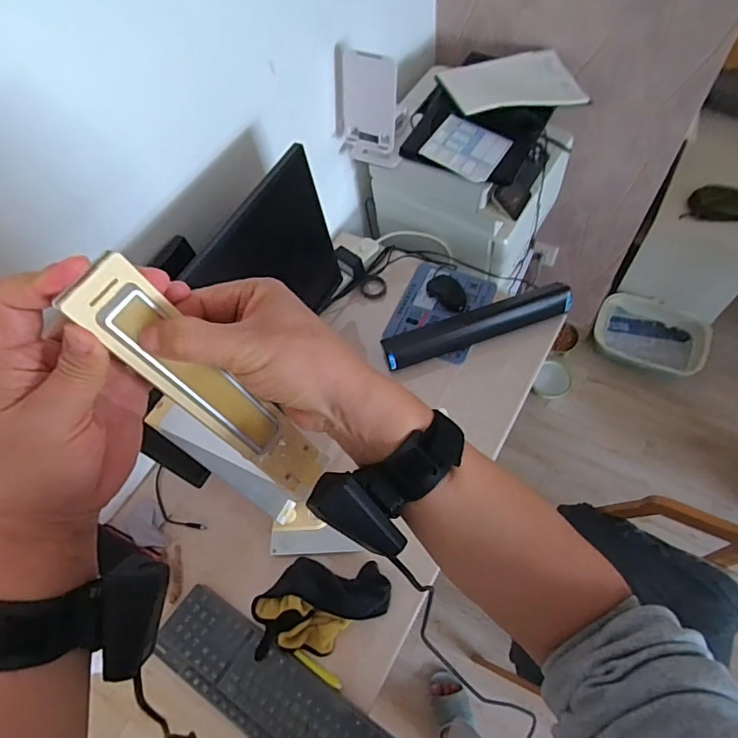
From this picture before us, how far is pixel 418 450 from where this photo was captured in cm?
29.6

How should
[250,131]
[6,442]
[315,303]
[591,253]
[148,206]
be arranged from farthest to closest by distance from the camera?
[591,253] → [315,303] → [250,131] → [148,206] → [6,442]

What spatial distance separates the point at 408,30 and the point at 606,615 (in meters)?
1.39

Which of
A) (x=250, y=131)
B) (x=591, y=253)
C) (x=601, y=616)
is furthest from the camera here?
(x=591, y=253)

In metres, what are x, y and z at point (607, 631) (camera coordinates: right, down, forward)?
(0.153, 0.169, 0.274)

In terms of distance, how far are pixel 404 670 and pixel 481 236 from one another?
130.2 cm

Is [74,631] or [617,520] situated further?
[617,520]

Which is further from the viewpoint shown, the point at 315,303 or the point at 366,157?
the point at 366,157

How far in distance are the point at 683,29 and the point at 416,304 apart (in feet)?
2.69

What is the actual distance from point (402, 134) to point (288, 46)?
0.956 ft

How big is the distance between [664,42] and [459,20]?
0.50m

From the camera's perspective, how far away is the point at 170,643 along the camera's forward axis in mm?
788

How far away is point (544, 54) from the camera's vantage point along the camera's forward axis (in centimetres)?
118.1

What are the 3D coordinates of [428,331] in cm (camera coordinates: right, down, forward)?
(13.3, -7.4, 101.5)

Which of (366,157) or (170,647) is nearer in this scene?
(170,647)

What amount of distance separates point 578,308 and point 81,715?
184.9 centimetres

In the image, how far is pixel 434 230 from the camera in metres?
1.22

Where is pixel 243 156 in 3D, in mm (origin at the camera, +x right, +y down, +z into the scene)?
(-216, -369, 898)

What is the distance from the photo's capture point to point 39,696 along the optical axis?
10.29 inches

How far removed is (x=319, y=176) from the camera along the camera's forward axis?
1141mm

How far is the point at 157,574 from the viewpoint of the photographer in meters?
0.30

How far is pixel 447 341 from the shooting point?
1.02 meters

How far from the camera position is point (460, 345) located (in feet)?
3.39
